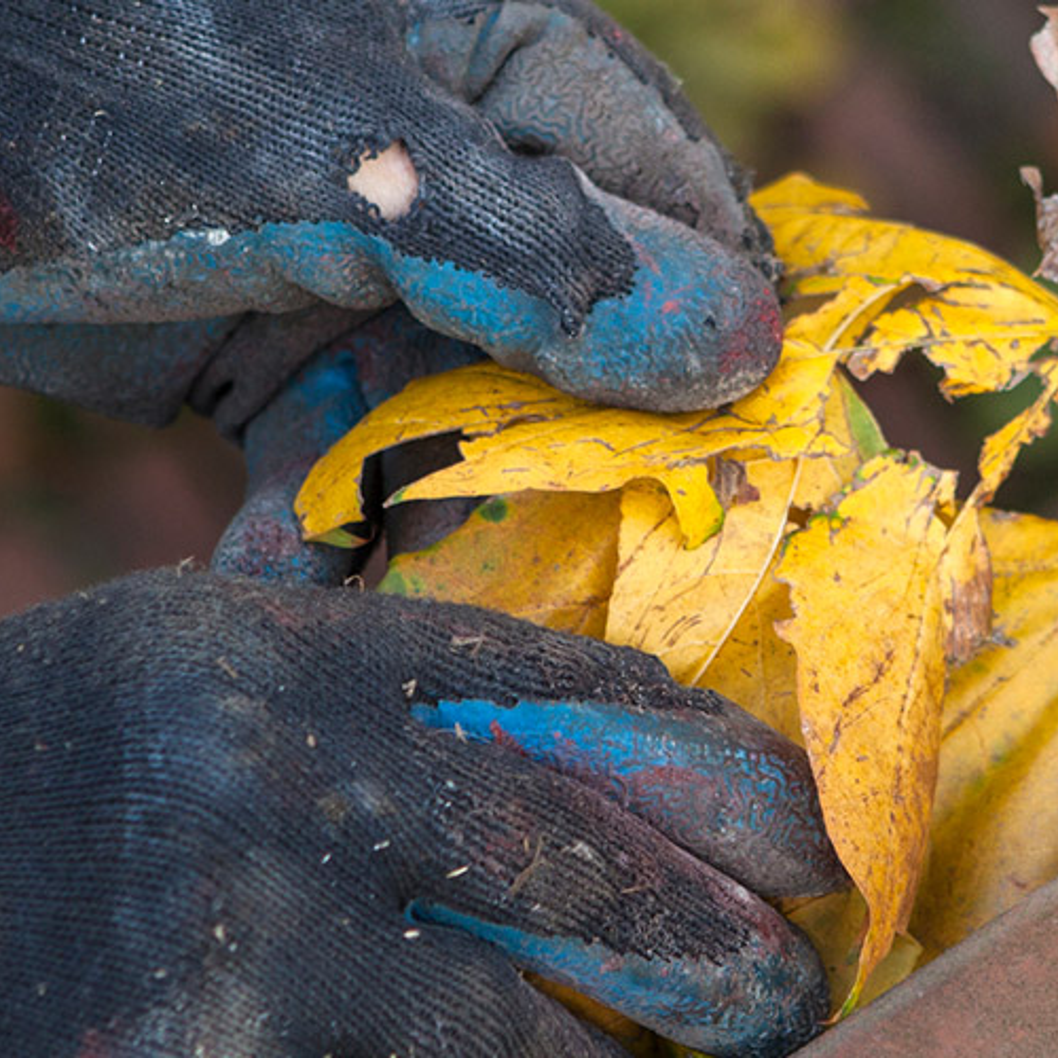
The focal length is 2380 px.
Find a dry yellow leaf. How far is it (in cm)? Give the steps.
Location: (582, 439)
Endpoints: (305, 479), (847, 426)
Span in the image = sqrt((847 - 305)^2 + (479 - 426)^2) = 545 px
Actual span ≈ 7.1 cm
Distance = focal length * actual span / span in the image = 2380 * 7.1 / 545 = 31.0 cm
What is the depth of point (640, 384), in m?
0.301
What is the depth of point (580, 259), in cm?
29.9
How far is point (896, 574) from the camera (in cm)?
31.0
